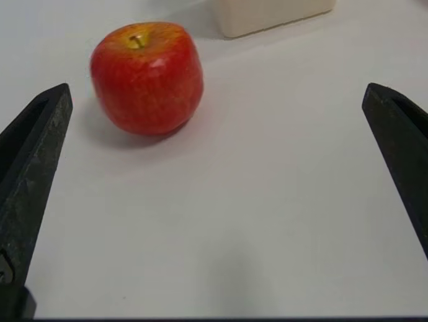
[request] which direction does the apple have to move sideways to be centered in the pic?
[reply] Right.
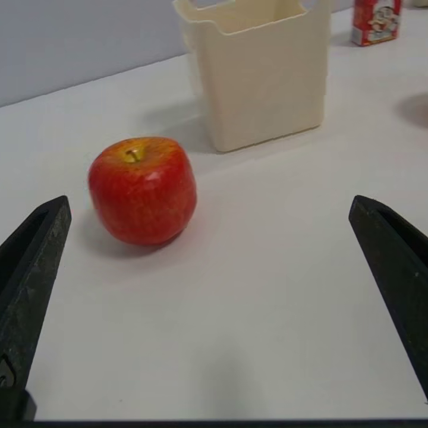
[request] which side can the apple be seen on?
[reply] Left.
